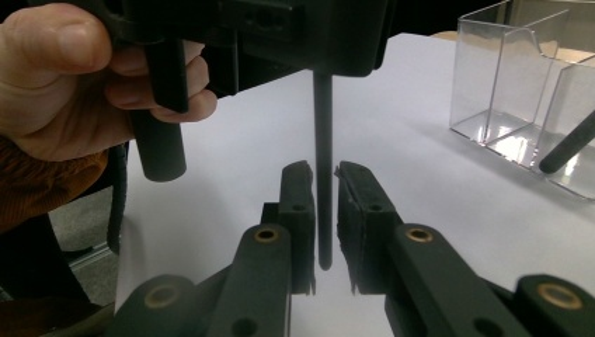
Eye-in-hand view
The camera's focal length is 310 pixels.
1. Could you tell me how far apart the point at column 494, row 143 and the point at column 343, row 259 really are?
The distance separating the point at column 494, row 143 and the point at column 343, row 259 is roughly 15.8 cm.
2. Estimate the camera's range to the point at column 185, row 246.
The point at column 185, row 246 appears at a camera distance of 24.4 cm.
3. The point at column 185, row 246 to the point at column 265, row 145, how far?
A straight line from the point at column 185, row 246 to the point at column 265, row 145 would be 14.1 cm long.
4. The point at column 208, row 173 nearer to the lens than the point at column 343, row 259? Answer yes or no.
No.
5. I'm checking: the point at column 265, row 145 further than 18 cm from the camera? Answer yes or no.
Yes.
